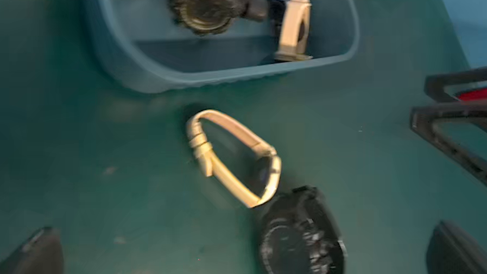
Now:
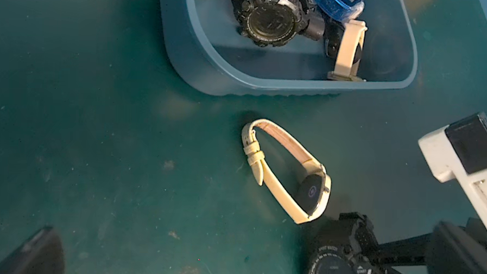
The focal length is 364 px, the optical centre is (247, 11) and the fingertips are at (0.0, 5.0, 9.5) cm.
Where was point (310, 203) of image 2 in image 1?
[260, 186]
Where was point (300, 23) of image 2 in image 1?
[237, 8]
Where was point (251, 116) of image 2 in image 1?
[196, 108]
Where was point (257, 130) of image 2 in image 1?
[203, 121]
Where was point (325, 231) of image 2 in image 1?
[275, 207]
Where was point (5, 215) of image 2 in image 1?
out of view
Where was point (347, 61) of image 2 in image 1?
[291, 40]
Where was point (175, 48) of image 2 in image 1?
[104, 51]
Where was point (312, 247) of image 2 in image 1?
[264, 224]
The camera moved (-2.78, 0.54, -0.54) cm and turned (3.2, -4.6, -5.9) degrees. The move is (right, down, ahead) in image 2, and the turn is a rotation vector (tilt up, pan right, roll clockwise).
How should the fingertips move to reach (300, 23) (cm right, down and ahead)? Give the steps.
Same point in image 1: (237, 8)
Lens distortion: small
Corrected for the turn = (237, 8) rotated by (-3.2, 4.6, 5.9) degrees = (266, 29)
Parallax in x = 266 - 300 = -34 px
Pixels from centre = 266 - 247 = 19 px
Depth = (focal length * move right - pixels from centre * move ahead) / parallax = (364 * (-2.78) - 19 * (-0.54)) / (-34) = (-1011.92 - (-10.26)) / (-34) = -1001.66 / (-34) = 29.5 cm
Right of the camera = (x - centre x) * depth / focal length = (300 - 247) * 29.5 / 364 = 4.3 cm
Down from the camera = (y - centre y) * depth / focal length = (23 - 11) * 29.5 / 364 = 1.0 cm
Offset = (right, down, depth) - fingertips = (4.3, 1.0, 29.5) - (0.0, 5.0, 9.5) = (4.3, -4.0, 20.0) cm
Is that point where the fingertips would close? no
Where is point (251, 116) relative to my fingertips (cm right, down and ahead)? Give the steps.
Same point in image 1: (196, 108)
Lens distortion: small
Corrected for the turn = (196, 108) rotated by (-3.2, 4.6, 5.9) degrees = (214, 125)
Parallax in x = 214 - 251 = -37 px
Pixels from centre = 214 - 247 = -33 px
Depth = (focal length * move right - pixels from centre * move ahead) / parallax = (364 * (-2.78) - (-33) * (-0.54)) / (-37) = (-1011.92 - 17.82) / (-37) = -1029.74 / (-37) = 27.8 cm
Right of the camera: about 0.3 cm
Down from the camera: about 7.5 cm
Offset = (right, down, depth) - fingertips = (0.3, 7.5, 27.8) - (0.0, 5.0, 9.5) = (0.3, 2.5, 18.3) cm
Is that point where the fingertips would close? no
